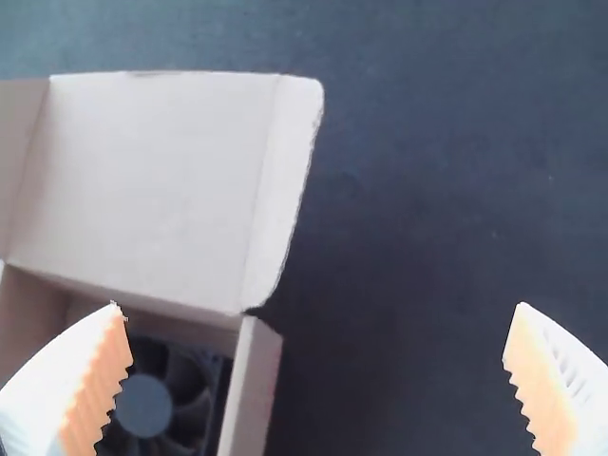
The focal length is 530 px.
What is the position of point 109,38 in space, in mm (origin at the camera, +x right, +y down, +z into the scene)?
(-201, -201, 450)

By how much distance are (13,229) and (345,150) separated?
239 mm

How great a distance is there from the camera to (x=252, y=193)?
25.6 centimetres

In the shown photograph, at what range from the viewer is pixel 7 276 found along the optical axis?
0.278m

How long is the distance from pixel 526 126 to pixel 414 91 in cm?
9.4

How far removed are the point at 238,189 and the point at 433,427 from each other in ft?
0.617

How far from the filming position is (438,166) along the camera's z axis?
364mm

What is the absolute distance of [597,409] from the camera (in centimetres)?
8.7

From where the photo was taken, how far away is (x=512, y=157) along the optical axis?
1.184 feet

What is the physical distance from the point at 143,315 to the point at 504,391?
24.6 centimetres

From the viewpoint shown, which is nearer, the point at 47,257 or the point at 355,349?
the point at 47,257

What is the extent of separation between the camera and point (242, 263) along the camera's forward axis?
25.1 cm

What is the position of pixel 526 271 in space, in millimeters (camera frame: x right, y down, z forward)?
(147, 22, 331)

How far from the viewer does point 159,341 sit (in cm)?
31.8

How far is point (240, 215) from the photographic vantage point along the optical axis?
255mm

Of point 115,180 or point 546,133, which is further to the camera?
point 546,133

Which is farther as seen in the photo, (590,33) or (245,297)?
(590,33)

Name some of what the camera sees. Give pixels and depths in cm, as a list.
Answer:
- fan [158, 403]: 29.3 cm
- lid [161, 181]: 26.5 cm
